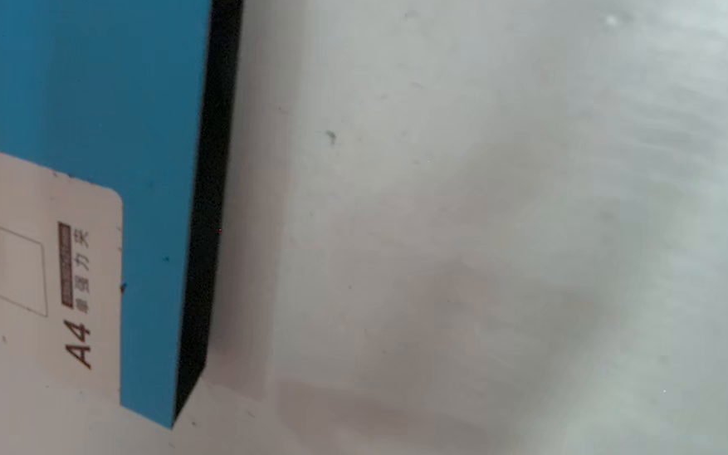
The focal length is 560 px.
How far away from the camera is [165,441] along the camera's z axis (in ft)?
0.56

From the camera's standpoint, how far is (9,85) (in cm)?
9.5

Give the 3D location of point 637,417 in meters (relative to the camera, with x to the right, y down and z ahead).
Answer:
(0.050, 0.034, 0.131)

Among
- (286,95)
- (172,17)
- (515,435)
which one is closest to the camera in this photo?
(172,17)

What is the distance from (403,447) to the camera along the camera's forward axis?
15.0cm

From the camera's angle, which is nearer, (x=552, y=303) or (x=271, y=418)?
(x=552, y=303)

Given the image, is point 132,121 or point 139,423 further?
point 139,423

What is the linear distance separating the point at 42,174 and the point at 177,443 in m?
0.10

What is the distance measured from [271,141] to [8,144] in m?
0.06

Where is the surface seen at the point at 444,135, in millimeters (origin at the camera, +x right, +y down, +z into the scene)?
(13, -15, 107)

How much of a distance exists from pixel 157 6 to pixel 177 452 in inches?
5.49

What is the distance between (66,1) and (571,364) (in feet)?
0.38

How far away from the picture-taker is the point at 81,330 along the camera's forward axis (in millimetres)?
127

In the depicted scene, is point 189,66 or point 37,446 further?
point 37,446

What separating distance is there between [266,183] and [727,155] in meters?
0.07

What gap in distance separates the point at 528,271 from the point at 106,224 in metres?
0.08

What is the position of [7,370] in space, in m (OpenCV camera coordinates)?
(-0.127, 0.049, 0.176)

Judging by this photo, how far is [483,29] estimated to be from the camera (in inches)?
3.84

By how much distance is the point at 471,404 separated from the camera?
13.8cm

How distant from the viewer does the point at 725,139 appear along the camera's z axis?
102mm

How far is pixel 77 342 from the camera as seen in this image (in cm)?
12.9

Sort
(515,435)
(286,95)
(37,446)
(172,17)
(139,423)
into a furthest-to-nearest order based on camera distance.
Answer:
(37,446), (139,423), (515,435), (286,95), (172,17)

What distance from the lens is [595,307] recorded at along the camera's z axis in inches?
4.73
